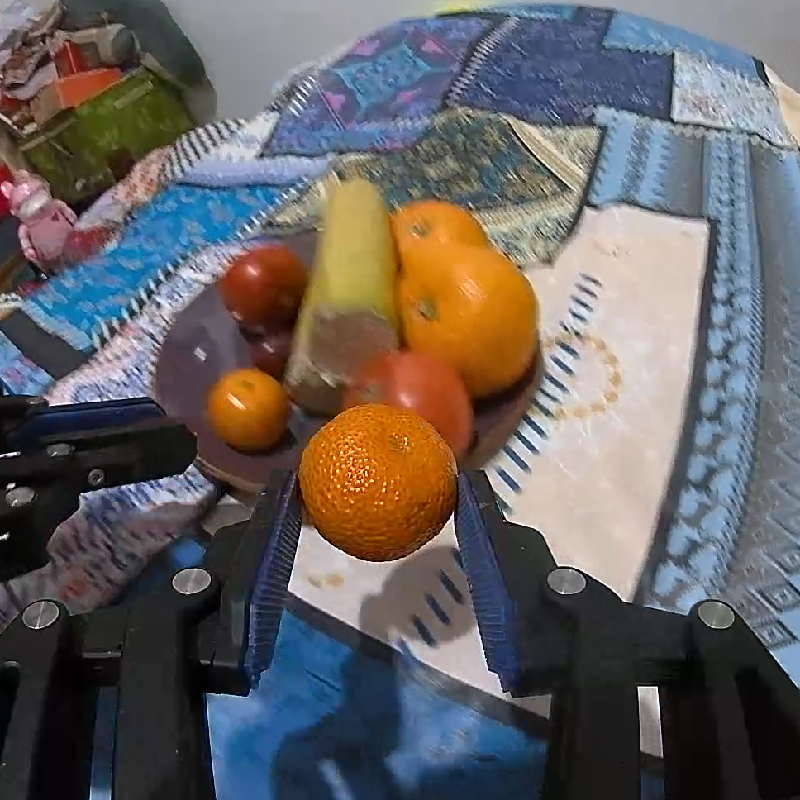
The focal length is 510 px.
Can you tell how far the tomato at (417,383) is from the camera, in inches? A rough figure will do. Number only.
7

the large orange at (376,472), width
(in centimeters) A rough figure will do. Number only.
3

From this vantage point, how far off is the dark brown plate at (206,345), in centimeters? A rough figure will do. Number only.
27

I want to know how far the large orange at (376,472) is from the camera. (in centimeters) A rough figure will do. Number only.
11

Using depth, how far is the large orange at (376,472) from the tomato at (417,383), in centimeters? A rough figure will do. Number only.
7

